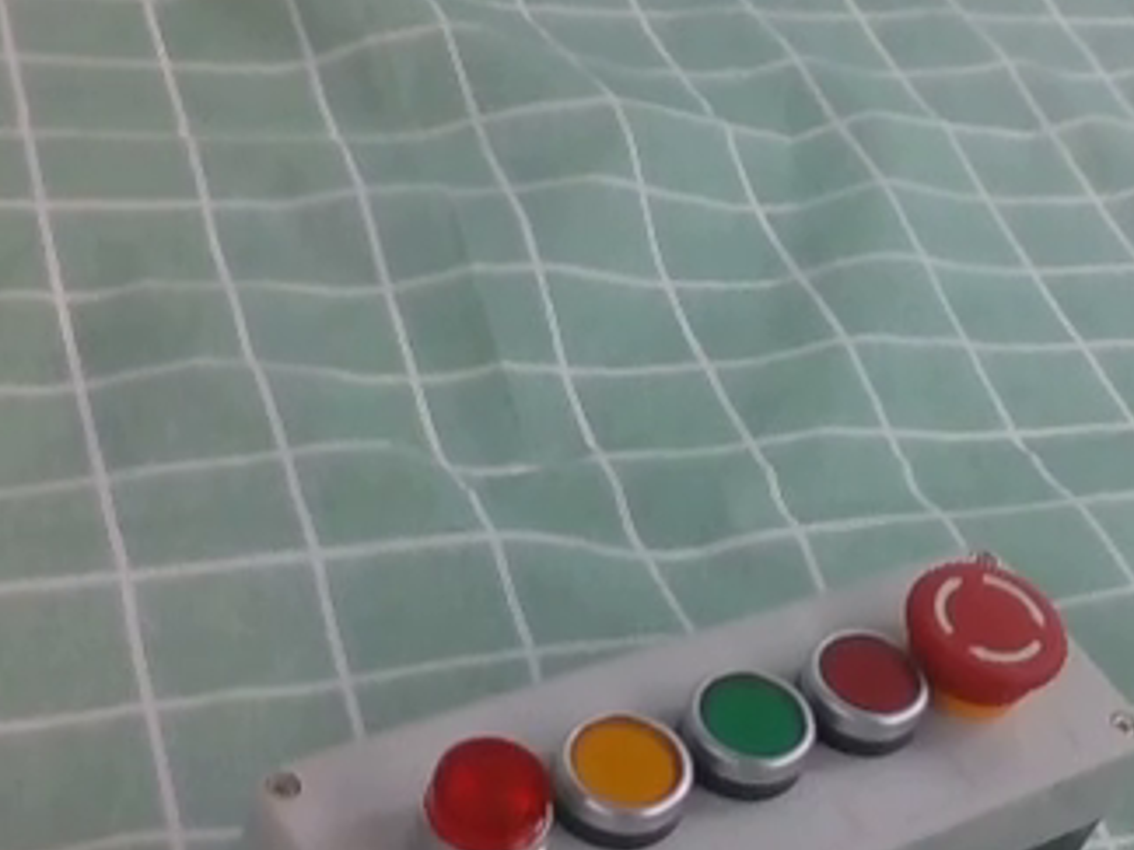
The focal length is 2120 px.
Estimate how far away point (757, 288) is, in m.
0.684
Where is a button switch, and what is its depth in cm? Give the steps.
Pixel: (747, 722)
Opposite edges: (688, 716), (808, 756)
Span in pixels = sqrt((808 - 688)**2 + (756 - 716)**2) = 126 px
Physical span ~ 2.7 cm
Depth = focal length * physical span / span in pixels = 2120 * 2.7 / 126 = 45.4 cm
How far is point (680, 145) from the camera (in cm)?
72.5
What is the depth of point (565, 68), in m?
0.736
